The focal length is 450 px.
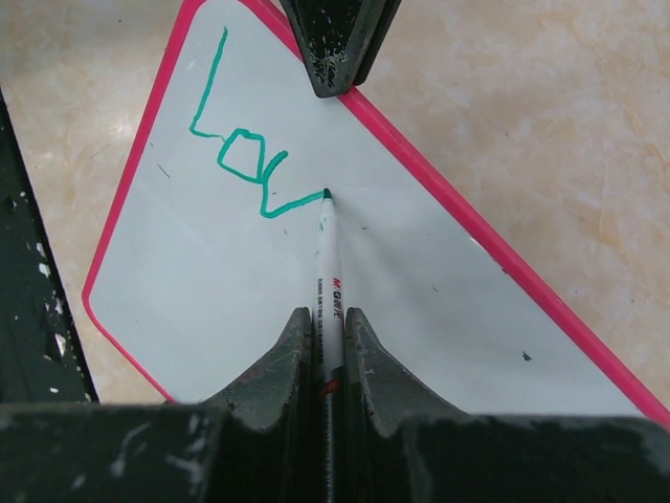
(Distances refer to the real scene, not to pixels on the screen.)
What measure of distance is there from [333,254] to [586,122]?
14.32 inches

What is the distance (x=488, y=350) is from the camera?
0.179 metres

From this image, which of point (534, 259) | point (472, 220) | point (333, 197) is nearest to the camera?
point (472, 220)

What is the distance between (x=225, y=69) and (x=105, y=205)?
24.6cm

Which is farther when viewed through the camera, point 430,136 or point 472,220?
point 430,136

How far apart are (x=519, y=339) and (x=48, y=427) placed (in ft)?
0.544

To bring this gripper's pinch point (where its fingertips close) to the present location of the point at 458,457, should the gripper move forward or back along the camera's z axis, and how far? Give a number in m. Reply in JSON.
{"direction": "back", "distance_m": 0.118}

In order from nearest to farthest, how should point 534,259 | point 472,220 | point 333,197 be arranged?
point 472,220 → point 333,197 → point 534,259

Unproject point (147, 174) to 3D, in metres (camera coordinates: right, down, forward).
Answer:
(-0.094, -0.038, 0.229)

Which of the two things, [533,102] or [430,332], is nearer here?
[430,332]

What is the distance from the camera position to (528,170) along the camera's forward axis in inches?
15.76

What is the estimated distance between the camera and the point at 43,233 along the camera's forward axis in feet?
1.216

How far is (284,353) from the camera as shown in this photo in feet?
0.320

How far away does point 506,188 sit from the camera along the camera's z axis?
398mm

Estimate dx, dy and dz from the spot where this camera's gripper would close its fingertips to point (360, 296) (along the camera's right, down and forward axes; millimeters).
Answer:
(12, -2, 49)

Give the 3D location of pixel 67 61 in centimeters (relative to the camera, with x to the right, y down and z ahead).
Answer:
(-22.3, -15.9, 38.1)

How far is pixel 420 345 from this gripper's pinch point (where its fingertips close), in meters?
0.063

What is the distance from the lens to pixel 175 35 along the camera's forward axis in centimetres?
18.1

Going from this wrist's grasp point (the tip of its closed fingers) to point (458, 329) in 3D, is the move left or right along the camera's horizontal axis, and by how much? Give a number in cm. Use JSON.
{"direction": "right", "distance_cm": 5.0}

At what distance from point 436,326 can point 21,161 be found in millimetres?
366

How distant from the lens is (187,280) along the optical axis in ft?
0.833

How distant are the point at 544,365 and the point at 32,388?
37.3 cm

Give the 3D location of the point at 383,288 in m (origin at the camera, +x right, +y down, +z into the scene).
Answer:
(0.021, 0.016, 0.190)

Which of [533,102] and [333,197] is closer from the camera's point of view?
[333,197]

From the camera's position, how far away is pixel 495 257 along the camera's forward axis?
158mm

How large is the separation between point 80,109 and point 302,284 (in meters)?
0.289

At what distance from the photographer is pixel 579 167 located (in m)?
0.404
